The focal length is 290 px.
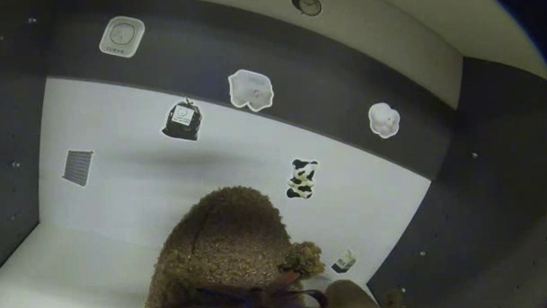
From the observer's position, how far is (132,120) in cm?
24.2

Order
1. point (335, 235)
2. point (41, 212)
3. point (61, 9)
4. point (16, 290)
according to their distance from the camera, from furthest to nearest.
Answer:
point (335, 235)
point (41, 212)
point (61, 9)
point (16, 290)

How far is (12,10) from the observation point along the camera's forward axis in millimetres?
120

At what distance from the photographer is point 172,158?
10.40 inches

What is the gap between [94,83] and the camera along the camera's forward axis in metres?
0.221

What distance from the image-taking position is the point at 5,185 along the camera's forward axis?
16.3 cm

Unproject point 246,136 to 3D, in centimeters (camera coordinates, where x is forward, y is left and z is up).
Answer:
(27.9, 2.5, 1.8)

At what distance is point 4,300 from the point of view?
12.5 cm

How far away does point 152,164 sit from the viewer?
26.0 centimetres

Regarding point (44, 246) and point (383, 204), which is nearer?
point (44, 246)

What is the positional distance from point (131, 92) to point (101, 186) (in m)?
0.114

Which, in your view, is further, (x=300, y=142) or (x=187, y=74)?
(x=300, y=142)

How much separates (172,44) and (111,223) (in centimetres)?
22.1

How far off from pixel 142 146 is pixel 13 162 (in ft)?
0.407

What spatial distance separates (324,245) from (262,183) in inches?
5.23

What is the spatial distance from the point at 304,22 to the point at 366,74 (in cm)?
8.7

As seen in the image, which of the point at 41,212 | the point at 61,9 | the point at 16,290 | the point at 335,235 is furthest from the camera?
the point at 335,235

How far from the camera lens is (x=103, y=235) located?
264 millimetres

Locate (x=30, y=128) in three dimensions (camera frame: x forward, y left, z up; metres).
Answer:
(0.194, 0.214, 0.039)

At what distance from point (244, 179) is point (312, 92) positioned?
12.2 cm

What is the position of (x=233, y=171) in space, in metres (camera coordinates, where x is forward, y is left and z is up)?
(0.286, 0.040, -0.019)

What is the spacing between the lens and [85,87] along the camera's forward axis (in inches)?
8.64

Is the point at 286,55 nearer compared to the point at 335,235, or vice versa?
the point at 286,55
